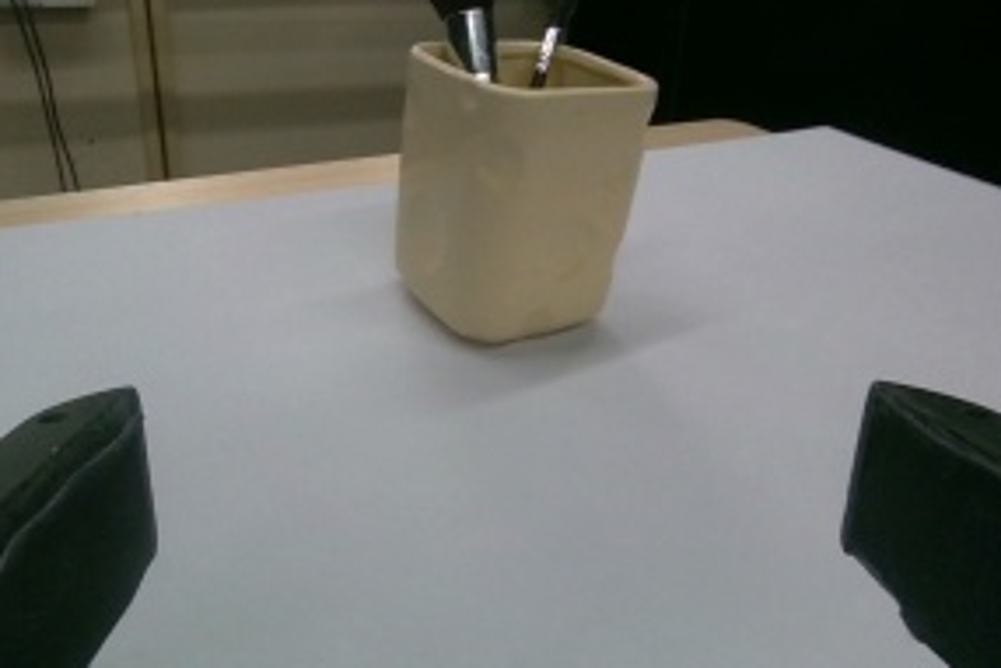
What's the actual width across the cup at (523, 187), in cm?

9.6cm

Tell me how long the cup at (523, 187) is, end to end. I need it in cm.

13.5cm

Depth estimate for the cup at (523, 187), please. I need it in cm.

28.0cm

